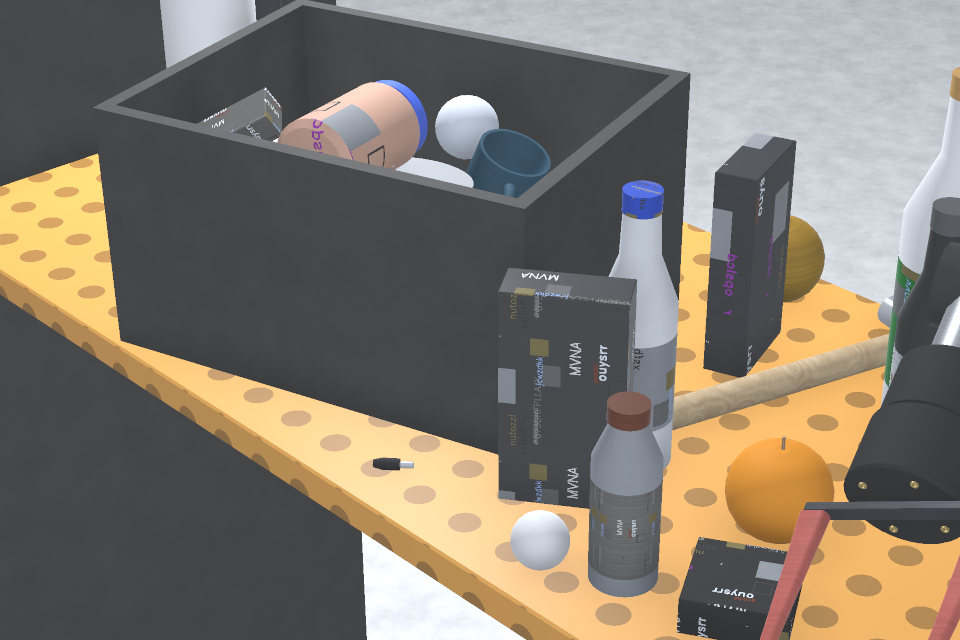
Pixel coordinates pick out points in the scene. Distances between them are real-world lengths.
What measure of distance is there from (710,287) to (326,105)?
35.0 centimetres

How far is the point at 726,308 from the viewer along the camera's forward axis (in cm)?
151.7

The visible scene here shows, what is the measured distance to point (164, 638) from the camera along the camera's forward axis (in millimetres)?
2287

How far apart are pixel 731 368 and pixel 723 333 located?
0.033 m

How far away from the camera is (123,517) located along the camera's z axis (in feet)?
7.109

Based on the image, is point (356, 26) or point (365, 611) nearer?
point (356, 26)

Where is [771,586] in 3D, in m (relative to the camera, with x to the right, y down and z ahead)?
(0.198, 0.181, 1.246)

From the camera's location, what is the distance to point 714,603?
48.43 inches

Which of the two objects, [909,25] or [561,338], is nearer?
[561,338]

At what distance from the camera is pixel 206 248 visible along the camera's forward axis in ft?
4.930

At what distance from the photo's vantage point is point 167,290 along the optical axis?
154.7cm

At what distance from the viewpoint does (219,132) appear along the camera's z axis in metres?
1.451

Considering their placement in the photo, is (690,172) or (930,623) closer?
(930,623)

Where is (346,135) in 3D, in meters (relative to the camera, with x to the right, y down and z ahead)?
(-0.106, -0.147, 1.459)

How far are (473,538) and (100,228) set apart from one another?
2.081 ft

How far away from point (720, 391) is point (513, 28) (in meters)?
3.401

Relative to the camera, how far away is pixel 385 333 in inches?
56.92
